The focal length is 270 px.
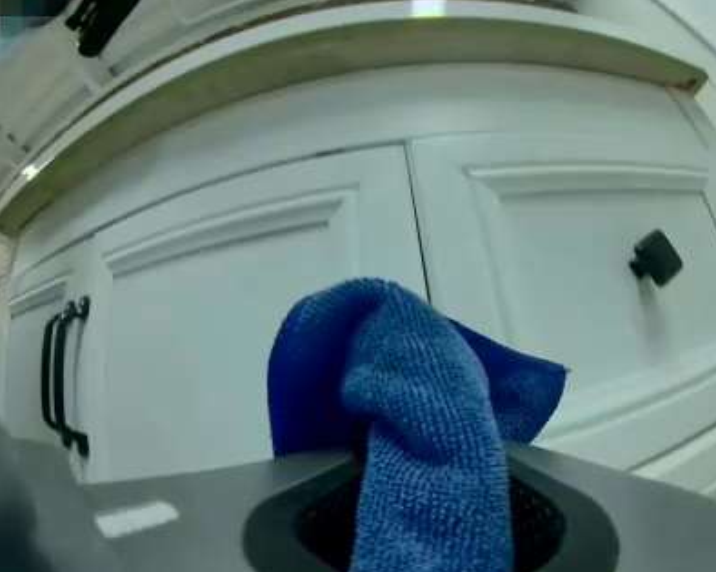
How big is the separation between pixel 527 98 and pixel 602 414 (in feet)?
0.739

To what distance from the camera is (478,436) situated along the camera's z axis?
57mm

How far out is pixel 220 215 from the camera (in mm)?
184

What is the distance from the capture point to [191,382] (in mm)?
158

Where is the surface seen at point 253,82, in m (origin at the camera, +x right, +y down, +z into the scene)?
(-0.098, -0.172, 0.213)

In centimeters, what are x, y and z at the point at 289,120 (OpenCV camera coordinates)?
(-5.7, -12.4, 19.9)

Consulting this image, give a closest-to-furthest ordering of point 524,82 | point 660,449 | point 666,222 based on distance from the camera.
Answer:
point 660,449
point 666,222
point 524,82

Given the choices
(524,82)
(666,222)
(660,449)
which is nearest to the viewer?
(660,449)

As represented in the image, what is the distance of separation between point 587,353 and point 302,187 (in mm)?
192

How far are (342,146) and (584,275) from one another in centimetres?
17.2

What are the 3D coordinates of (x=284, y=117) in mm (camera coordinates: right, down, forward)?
(-62, -130, 202)

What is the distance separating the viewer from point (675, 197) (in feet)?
0.364

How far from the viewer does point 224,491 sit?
5.7cm

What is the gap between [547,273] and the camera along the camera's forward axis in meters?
0.123

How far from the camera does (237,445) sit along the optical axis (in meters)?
0.140

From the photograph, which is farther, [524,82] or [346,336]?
[524,82]

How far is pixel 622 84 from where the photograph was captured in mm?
149

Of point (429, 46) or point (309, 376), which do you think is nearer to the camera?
point (309, 376)

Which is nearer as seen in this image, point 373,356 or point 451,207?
point 373,356

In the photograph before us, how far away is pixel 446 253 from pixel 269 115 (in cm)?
18.2

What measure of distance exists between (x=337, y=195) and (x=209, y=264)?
0.093m

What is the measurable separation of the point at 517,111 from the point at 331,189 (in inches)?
5.67

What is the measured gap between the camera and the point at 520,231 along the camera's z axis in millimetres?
133
